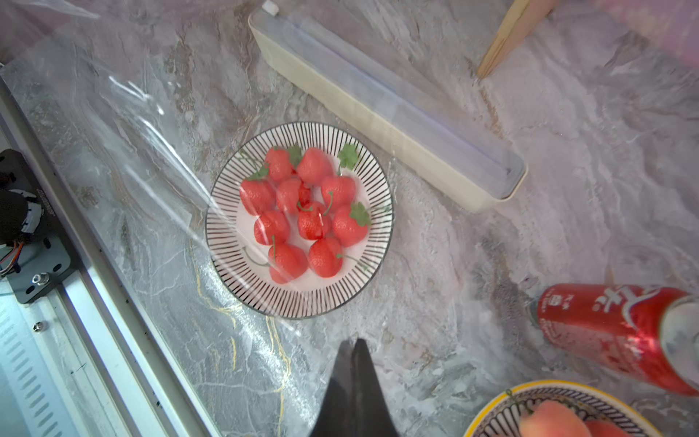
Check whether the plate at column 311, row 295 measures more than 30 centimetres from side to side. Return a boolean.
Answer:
False
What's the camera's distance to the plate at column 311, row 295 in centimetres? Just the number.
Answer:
26.3
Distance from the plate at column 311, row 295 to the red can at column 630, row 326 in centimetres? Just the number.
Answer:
25.4
